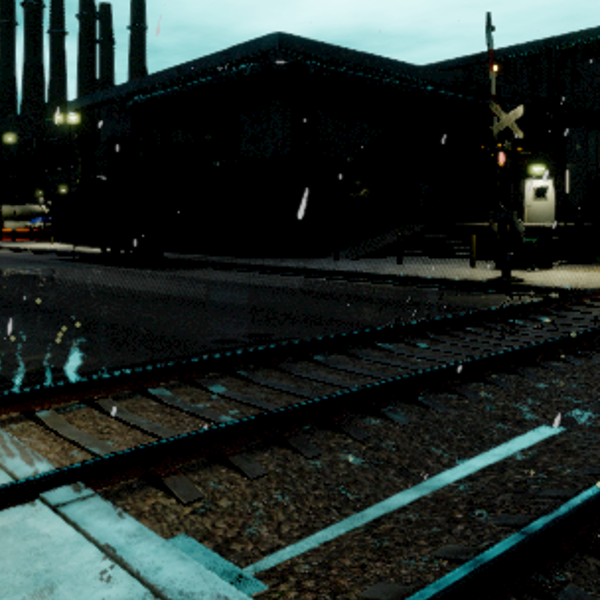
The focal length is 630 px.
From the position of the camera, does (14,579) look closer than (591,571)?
Yes

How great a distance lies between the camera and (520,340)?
36.3 feet

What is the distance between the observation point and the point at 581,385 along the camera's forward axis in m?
8.55

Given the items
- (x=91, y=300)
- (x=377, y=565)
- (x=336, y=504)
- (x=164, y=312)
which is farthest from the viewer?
(x=91, y=300)

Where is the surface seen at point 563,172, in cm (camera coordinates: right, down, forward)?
(1368, -704, 3564)

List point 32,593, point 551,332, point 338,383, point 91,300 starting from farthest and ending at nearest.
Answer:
point 91,300 > point 551,332 > point 338,383 > point 32,593

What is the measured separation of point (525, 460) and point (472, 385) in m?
2.15

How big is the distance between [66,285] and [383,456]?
1642 cm

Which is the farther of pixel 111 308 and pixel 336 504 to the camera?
pixel 111 308

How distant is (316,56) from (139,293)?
1816cm

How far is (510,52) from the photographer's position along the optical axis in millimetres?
51892

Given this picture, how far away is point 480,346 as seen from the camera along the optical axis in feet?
34.5

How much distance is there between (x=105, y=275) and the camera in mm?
23524

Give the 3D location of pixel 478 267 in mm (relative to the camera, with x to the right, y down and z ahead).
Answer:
(6310, -1386, 24578)

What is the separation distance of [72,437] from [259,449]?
1.68 metres

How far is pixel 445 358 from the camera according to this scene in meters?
9.69

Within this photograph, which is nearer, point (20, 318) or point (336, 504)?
point (336, 504)

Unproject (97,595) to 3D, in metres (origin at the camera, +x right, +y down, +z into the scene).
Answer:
(-1.01, 1.42, 3.22)

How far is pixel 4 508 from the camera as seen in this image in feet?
13.1

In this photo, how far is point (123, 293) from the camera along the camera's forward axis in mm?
17850

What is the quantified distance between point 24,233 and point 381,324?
5033cm

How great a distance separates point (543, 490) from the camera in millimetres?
5188

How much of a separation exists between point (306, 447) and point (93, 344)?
600 cm
